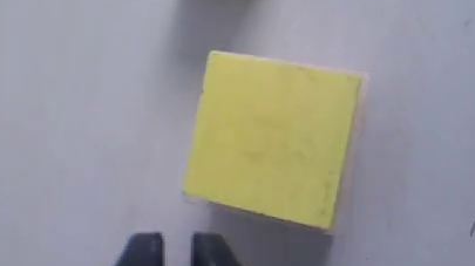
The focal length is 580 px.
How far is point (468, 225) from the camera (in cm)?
33.3
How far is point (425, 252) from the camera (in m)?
0.338
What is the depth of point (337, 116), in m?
0.219
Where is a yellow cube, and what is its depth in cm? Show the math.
Location: (276, 120)
Endpoints: (256, 212), (287, 62)
Apparent span = √((287 − 256)² + (212 − 62)²) = 153 px
True span ≈ 6.0 cm
Distance = focal length × true span ÷ apparent span = 580 × 6.0 ÷ 153 = 22.7 cm
